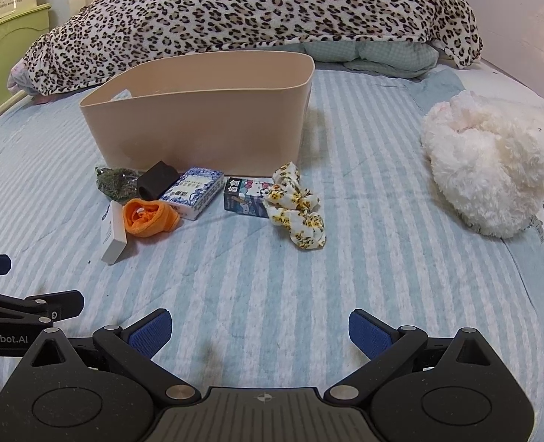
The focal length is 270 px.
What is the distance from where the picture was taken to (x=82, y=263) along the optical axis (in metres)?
0.233

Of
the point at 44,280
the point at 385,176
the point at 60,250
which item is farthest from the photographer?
the point at 385,176

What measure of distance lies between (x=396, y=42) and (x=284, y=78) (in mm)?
407

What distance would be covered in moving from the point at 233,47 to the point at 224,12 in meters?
0.101

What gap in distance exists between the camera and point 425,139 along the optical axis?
348 millimetres

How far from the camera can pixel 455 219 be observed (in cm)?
27.2

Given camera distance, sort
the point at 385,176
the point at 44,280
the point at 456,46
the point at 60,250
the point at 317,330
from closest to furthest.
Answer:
the point at 317,330
the point at 44,280
the point at 60,250
the point at 385,176
the point at 456,46

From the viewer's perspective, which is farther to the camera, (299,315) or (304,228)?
(304,228)

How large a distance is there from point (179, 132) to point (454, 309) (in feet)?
1.065

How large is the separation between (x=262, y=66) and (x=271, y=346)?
0.393 metres

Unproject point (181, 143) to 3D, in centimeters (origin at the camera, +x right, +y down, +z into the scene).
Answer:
(-10.0, -8.9, 29.2)

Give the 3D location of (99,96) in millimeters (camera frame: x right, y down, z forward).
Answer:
(-246, -188, 318)

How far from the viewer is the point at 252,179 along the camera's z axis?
0.320 metres

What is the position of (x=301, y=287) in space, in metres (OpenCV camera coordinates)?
(0.024, 0.054, 0.219)

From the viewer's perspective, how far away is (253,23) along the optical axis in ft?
1.819

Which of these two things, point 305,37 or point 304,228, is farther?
point 305,37

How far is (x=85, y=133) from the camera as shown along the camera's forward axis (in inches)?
17.06

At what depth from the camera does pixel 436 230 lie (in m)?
0.259

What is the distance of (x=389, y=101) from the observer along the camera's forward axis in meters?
0.504

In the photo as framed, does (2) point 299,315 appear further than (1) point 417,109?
No

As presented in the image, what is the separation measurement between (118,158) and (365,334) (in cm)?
35.1

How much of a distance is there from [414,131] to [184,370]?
1.562 ft

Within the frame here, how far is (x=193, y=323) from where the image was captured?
0.648 feet
